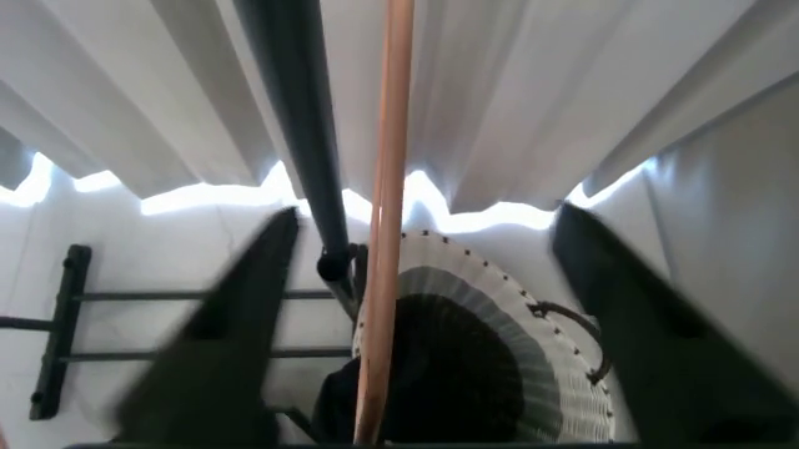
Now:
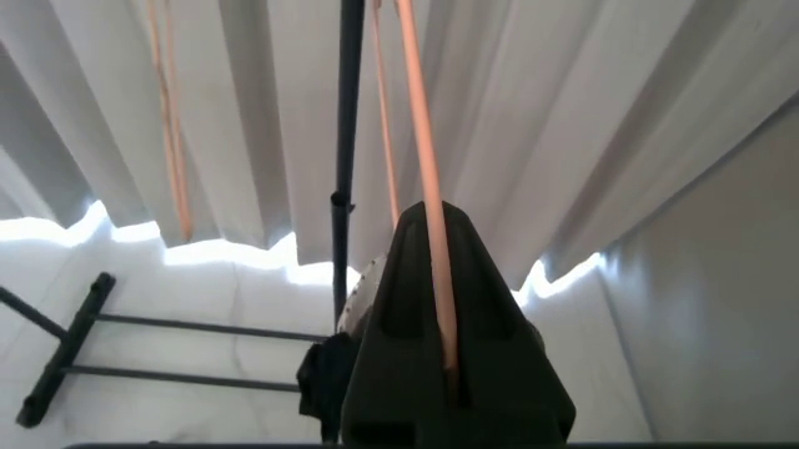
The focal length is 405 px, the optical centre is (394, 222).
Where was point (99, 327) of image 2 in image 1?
[87, 307]
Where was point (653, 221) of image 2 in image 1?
[729, 119]
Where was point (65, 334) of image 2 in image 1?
[52, 325]
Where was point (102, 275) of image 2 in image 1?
[73, 247]
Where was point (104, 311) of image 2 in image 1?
[87, 289]
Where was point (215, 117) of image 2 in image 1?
[137, 57]
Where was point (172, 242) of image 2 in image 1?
[145, 193]
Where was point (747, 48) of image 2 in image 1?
out of view
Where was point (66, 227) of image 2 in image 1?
[13, 188]
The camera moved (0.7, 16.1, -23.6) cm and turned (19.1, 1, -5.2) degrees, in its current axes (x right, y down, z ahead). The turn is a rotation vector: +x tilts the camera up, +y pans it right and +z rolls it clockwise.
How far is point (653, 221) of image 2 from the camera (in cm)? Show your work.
In image 1: (729, 119)
Lens distortion: small
Without the rotation = (729, 119) rotated by (-19.1, -1, 5.2) degrees = (714, 286)
Parallax in y = 286 − 221 = 65 px
Pixels from centre = 286 − 222 = 64 px
Depth = (focal length × move down − pixels from centre × move ahead) ÷ parallax = (405 × 16.1 − 64 × (-23.6)) ÷ 65 = (6520.5 − (-1510.4)) ÷ 65 = 8030.9 ÷ 65 = 123.6 cm
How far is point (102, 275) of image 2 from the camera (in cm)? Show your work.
In image 1: (73, 247)
Lens distortion: small
Without the rotation = (73, 247) rotated by (-19.1, -1, 5.2) degrees = (31, 359)
Parallax in y = 359 − 275 = 84 px
Pixels from centre = 359 − 222 = 137 px
Depth = (focal length × move down − pixels from centre × move ahead) ÷ parallax = (405 × 16.1 − 137 × (-23.6)) ÷ 84 = (6520.5 − (-3233.2)) ÷ 84 = 9753.7 ÷ 84 = 116.1 cm
